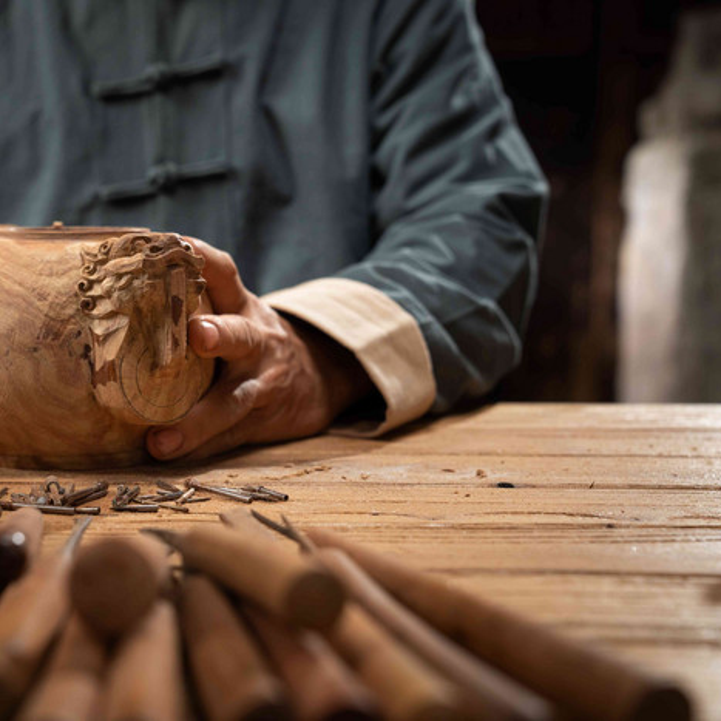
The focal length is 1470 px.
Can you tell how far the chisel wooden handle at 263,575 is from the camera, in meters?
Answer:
0.611 meters
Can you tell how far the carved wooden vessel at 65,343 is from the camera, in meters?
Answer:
0.846 meters
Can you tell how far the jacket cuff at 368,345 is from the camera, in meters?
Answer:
0.990 meters
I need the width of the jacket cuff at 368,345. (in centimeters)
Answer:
11.7 centimeters
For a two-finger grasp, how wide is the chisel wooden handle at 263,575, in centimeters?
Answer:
2.6 centimeters
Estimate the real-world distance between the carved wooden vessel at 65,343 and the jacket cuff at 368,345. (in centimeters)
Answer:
23.8 centimeters
